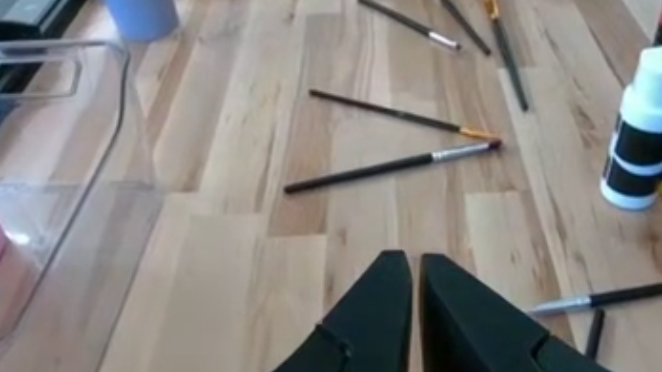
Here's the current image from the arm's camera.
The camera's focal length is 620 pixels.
What's the depth to the surface at 180,371, in mm? Reply in plain English.
Looks like 325 mm.

how much behind the surface at 355,176 is the surface at 565,6
In mm, please. Reply in plain English.
143 mm farther.

What is the distance between the camera and the surface at 321,119, in mm? Reply in plain English.
474 mm, roughly.

in the picture how much farther away the surface at 298,224 is than the surface at 35,371
In mm, please. Reply in plain English.
60 mm, approximately.

How far does the surface at 65,138 lie from the point of view of this shot, in mm? Reply in plain English.
Close to 491 mm.

